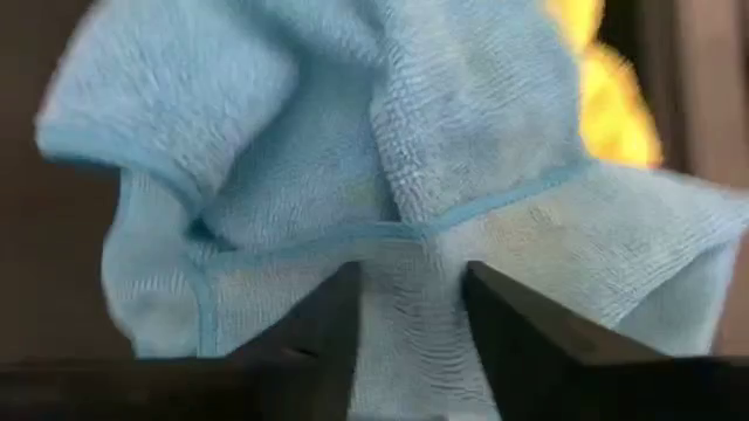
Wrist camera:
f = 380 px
Query: How far away is the blue towel at 409,275 from the hand's fingertips? Tell me briefly.
Result: Approximately 0.2 inches.
